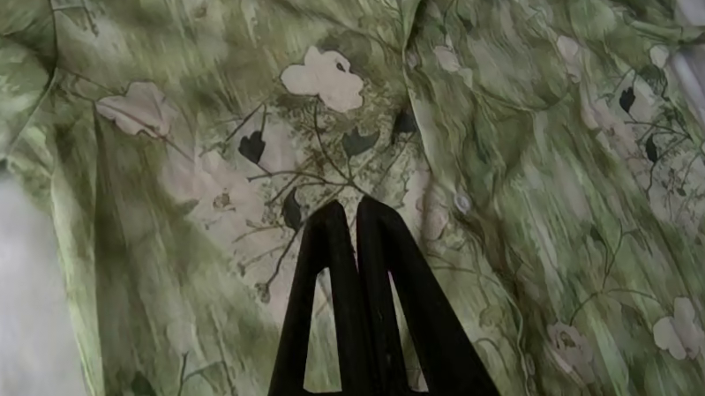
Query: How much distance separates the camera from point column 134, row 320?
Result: 0.257 meters
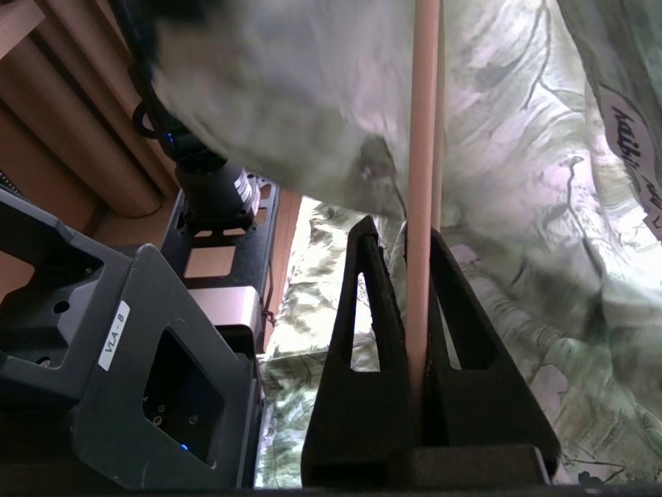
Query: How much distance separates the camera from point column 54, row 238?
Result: 0.253 meters
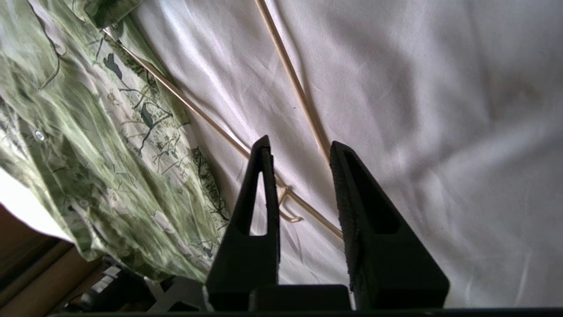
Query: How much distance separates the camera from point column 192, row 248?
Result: 0.340 meters
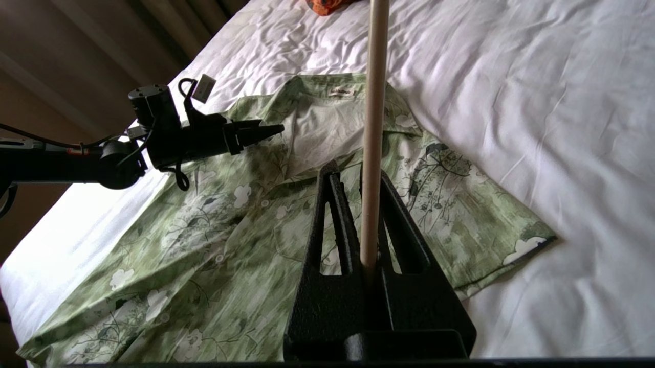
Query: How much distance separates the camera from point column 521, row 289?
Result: 0.310 meters
